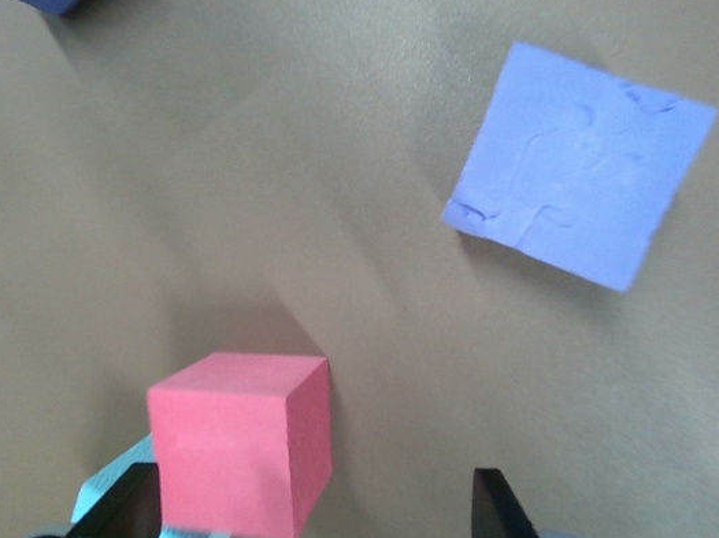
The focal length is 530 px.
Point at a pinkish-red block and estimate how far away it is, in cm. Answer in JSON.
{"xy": [241, 422], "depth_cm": 20.3}
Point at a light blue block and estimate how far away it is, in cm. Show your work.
Position in the image: (582, 155)
Edges: (481, 129), (670, 201)
Size in the image = √((670 - 481)² + (201 - 129)²) = 202 px
Physical size ≈ 6.0 cm
Distance from the camera = focal length × physical size / size in the image = 530 × 6.0 / 202 = 15.7 cm
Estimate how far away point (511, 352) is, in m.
0.234
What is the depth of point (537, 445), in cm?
23.8
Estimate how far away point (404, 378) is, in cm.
24.7
